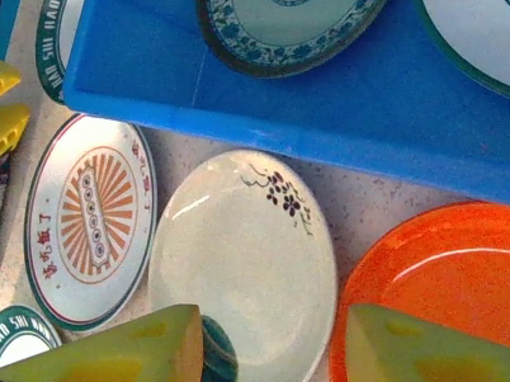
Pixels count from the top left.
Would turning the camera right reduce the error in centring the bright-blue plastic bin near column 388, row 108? Yes.
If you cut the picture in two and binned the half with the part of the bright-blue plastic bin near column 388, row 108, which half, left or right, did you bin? Right.
